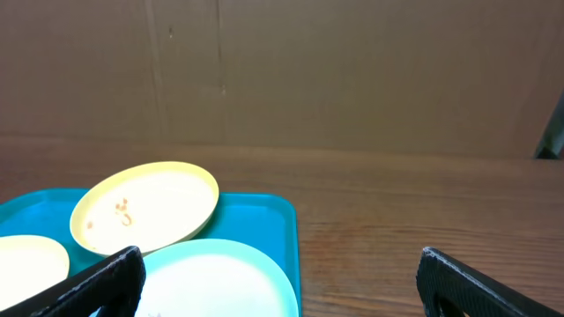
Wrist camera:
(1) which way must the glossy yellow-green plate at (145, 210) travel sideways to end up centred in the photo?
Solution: Right
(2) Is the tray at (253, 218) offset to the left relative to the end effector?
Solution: Yes
